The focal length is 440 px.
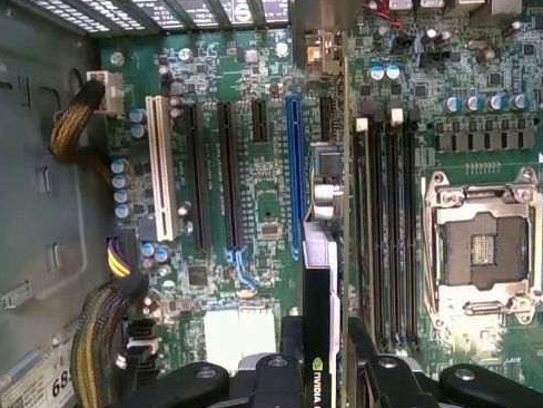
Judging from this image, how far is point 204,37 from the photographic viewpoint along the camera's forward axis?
0.263 m

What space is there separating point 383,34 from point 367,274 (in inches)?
5.73

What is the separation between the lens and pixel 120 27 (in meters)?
0.246

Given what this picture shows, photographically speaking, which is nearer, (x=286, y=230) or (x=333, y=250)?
(x=333, y=250)

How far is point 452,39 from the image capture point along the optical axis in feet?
0.837

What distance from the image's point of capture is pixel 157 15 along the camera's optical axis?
0.231 metres

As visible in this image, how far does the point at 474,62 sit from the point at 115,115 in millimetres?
219

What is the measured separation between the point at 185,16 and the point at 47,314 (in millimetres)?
167

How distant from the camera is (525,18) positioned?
0.827ft

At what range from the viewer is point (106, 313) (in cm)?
20.7

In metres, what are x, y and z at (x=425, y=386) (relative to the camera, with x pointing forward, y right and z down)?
(0.108, 0.038, 0.045)

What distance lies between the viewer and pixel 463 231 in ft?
0.885

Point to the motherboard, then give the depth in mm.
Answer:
(259, 162), 271 mm

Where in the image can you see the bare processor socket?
(483, 249)

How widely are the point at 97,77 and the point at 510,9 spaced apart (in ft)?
0.744

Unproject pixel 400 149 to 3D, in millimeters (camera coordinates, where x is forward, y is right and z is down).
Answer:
(264, 78, -33)

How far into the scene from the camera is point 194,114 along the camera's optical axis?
26.3cm

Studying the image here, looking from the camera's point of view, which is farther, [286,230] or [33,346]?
[286,230]

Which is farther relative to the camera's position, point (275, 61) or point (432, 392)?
point (275, 61)
